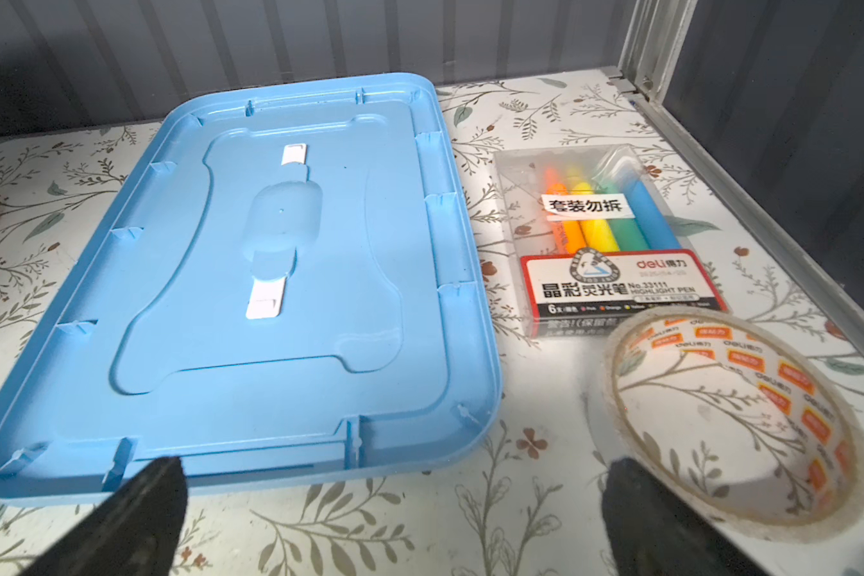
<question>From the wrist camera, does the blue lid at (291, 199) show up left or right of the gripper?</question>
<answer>Left for the blue lid.</answer>
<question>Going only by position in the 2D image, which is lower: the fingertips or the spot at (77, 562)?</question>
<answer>The spot at (77, 562) is lower in the 2D image.</answer>
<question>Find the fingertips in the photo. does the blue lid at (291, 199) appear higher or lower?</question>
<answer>In the photo, the blue lid at (291, 199) appears higher than the fingertips.</answer>
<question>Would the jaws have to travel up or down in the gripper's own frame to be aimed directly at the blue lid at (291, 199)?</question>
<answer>Go down.</answer>
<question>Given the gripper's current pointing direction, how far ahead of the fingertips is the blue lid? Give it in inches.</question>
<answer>Approximately 9.0 in.</answer>
